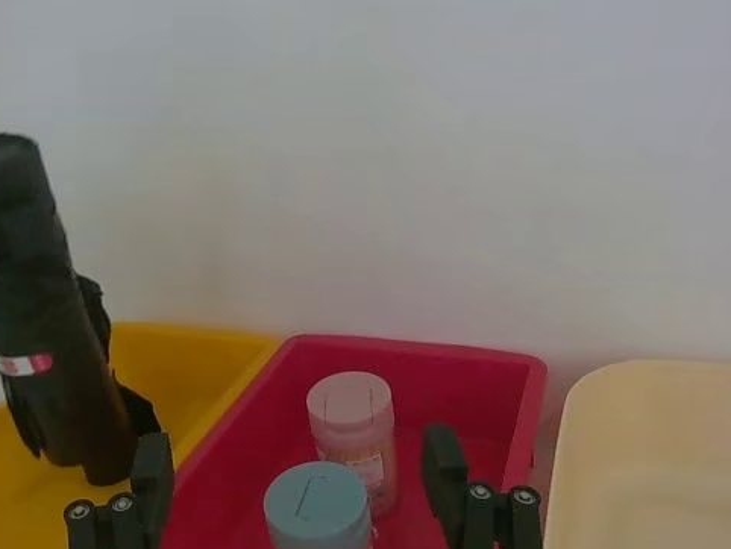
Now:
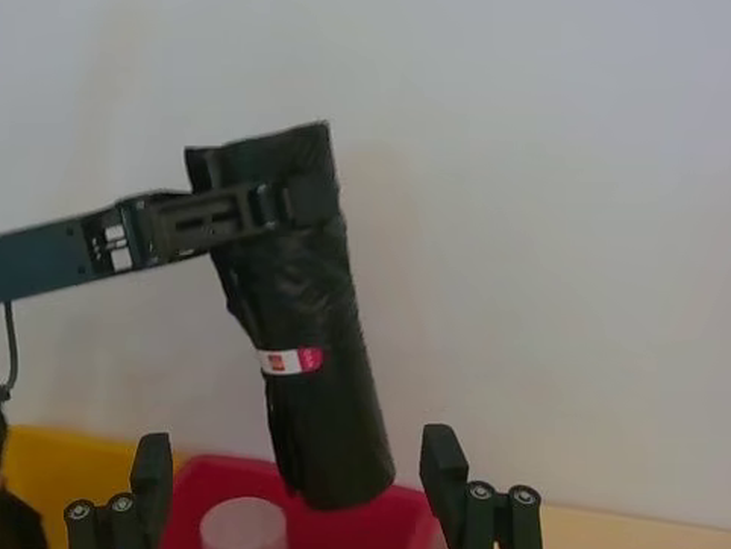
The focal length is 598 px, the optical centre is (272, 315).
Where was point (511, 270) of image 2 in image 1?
[634, 102]
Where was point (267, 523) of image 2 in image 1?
[372, 396]
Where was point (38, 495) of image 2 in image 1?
[147, 384]
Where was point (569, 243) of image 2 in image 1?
[710, 58]
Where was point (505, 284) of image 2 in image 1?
[626, 119]
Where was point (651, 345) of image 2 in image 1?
out of view
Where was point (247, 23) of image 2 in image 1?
out of view
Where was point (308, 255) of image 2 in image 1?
moved
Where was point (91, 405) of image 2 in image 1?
[186, 296]
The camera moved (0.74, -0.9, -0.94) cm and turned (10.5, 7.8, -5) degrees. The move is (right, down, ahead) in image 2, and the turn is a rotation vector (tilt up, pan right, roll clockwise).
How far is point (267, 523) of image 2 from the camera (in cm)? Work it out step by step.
Same point in image 1: (372, 396)
Lens distortion: small
Without the rotation = (372, 396) rotated by (-10.5, -7.8, 5) degrees = (280, 515)
Shift in x = 280 − 267 = 13 px
Pixels from centre = 280 − 272 = 8 px
Depth = (focal length × move right − pixels from centre × move ahead) ÷ shift = (598 × 0.74 − 8 × (-0.94)) ÷ 13 = (442.52 − (-7.52)) ÷ 13 = 450.04 ÷ 13 = 34.6 cm
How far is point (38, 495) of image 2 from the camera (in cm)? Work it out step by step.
Same point in image 1: (147, 384)
Lens distortion: small
Without the rotation = (147, 384) rotated by (-10.5, -7.8, 5) degrees = (41, 488)
Shift in y = 488 − 495 = -7 px, too small to triangulate
Depth ≈ 48.7 cm
